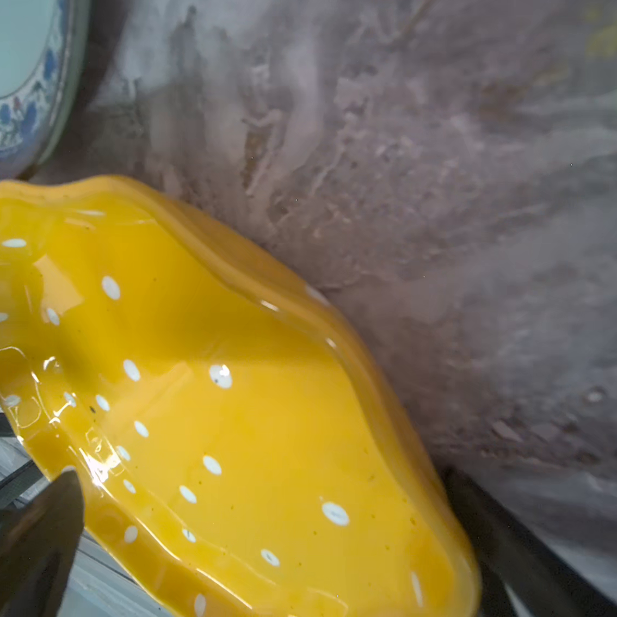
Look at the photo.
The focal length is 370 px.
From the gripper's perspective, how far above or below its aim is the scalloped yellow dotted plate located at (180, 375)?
0.8cm up
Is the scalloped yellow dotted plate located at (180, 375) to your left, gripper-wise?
Yes
